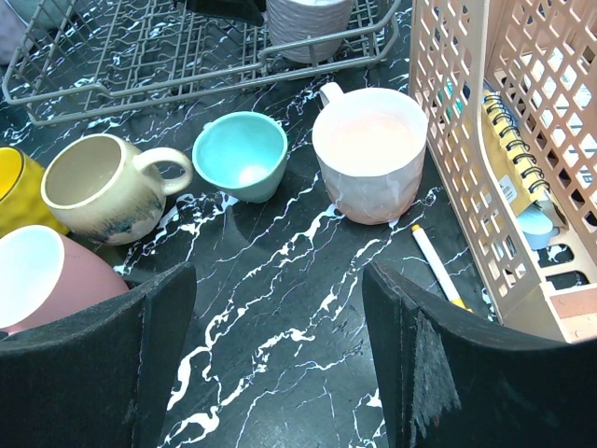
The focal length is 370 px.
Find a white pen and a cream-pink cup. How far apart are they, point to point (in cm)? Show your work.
White pen: at (438, 266), depth ~ 30.3 cm
Cream-pink cup: at (368, 155), depth ~ 28.8 cm
Offset in the image plane ~ 10.8 cm
Depth offset = 30.3 - 28.8 = 1.5 cm
Straight-line distance = sqrt(offset in the image plane**2 + depth offset**2) = sqrt(10.8**2 + 1.5**2) = 10.9 cm
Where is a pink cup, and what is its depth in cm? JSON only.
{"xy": [38, 274], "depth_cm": 31.1}
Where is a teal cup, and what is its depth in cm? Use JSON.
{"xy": [241, 155], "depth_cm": 38.7}
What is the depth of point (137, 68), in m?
0.526
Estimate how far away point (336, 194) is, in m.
0.311
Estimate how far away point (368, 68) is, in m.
0.435
